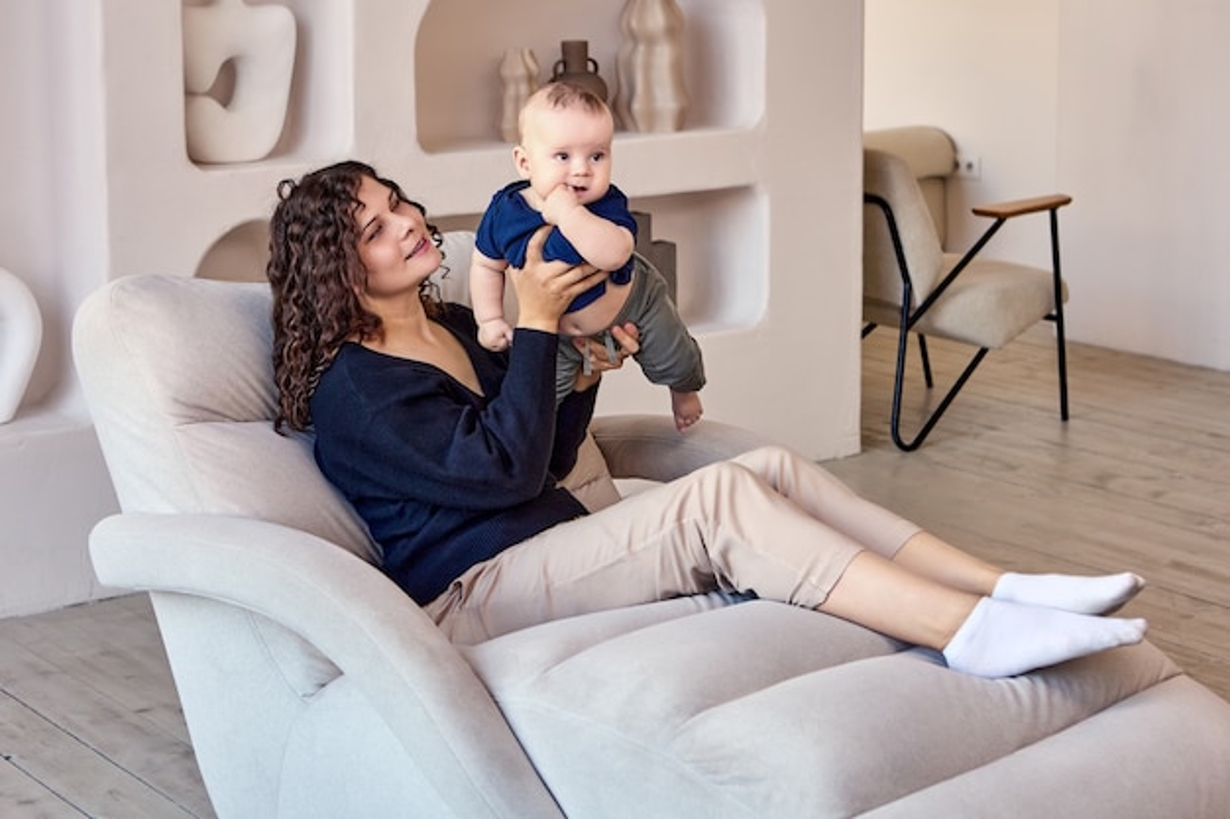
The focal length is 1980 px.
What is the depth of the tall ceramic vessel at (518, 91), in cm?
477.7
